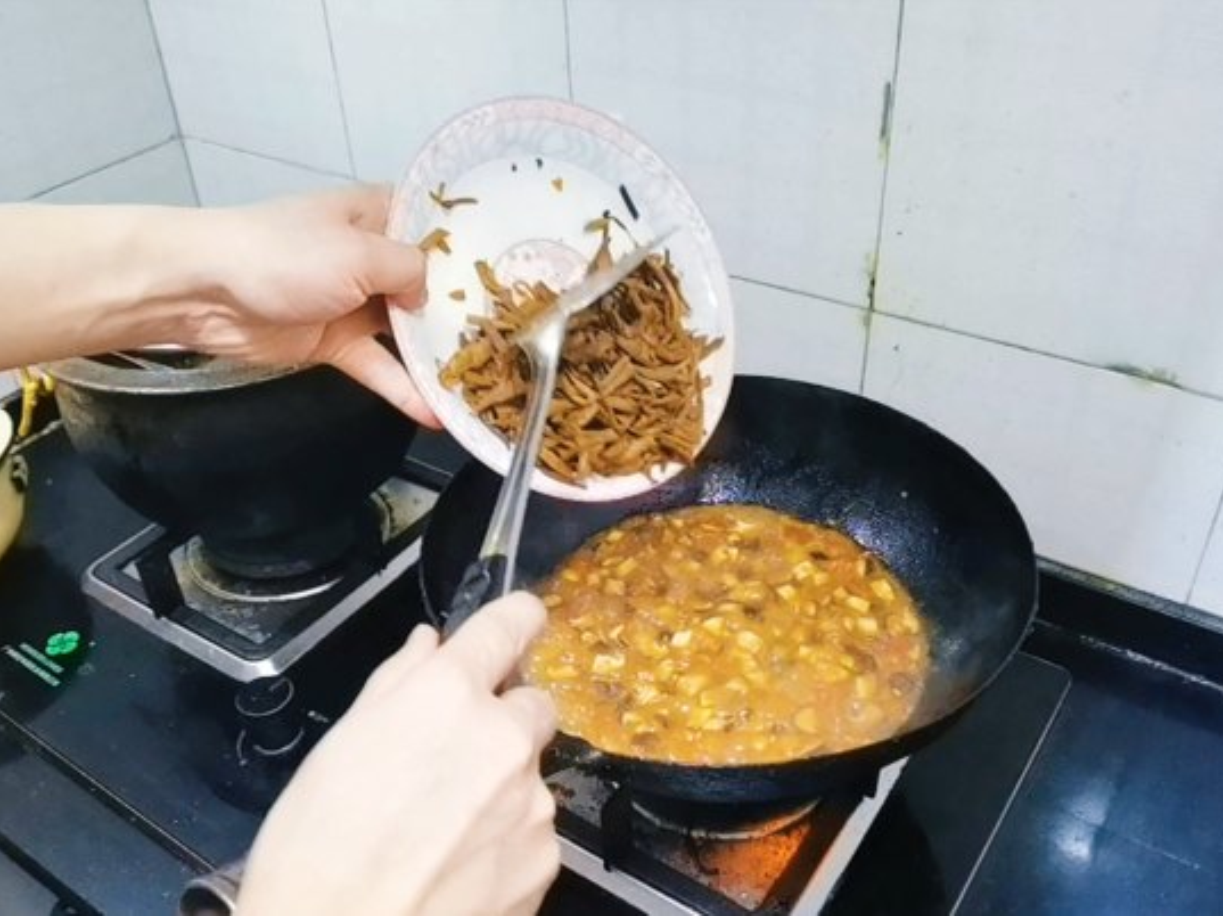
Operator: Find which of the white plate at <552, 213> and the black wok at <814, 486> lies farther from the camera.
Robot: the black wok
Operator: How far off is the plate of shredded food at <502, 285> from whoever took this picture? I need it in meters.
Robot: 0.675 meters
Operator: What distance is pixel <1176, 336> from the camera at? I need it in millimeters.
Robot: 660 millimeters
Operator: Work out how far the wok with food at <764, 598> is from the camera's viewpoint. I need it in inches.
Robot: 28.9 inches
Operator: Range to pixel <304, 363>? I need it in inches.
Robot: 27.1 inches
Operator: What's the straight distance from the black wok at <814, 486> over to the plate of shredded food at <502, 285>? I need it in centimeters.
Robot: 21.9 centimeters
